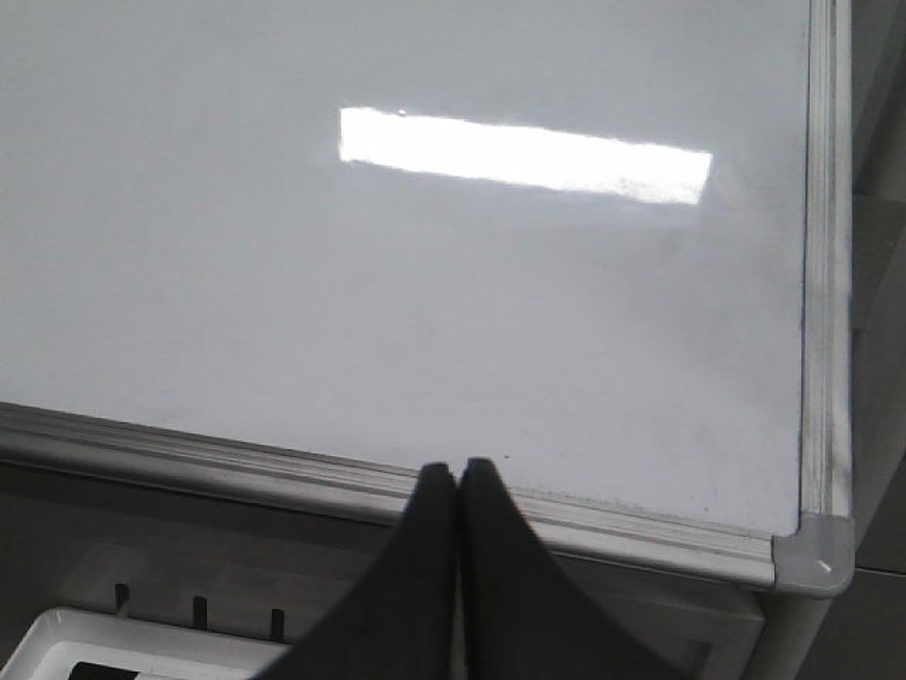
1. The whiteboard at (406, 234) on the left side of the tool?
Yes.
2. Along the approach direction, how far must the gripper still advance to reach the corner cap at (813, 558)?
11.6 cm along the approach axis.
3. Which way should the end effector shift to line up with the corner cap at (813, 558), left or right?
It's right for the corner cap at (813, 558).
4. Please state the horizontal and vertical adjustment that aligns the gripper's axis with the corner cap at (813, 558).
It's 13.5 cm to the right and 10.5 cm down.
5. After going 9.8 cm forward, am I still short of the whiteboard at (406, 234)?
Yes.
